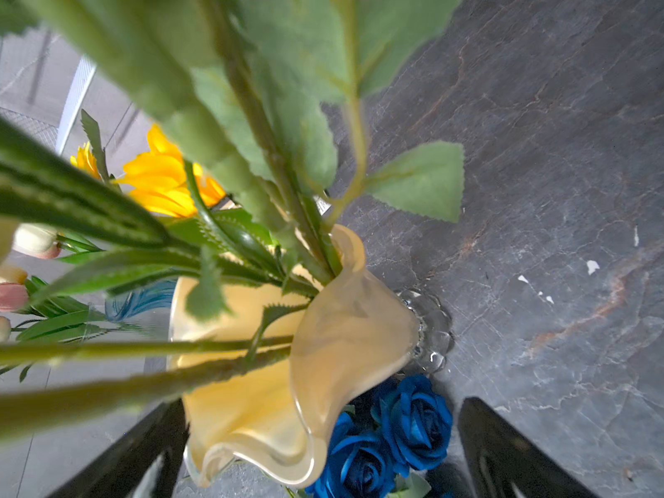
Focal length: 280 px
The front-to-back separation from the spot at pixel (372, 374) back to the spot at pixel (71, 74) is 0.281 m.
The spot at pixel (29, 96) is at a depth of 0.471 m.
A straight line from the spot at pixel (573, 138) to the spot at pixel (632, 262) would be 0.112 m long.
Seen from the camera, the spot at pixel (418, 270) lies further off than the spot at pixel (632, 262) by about 0.104 m.
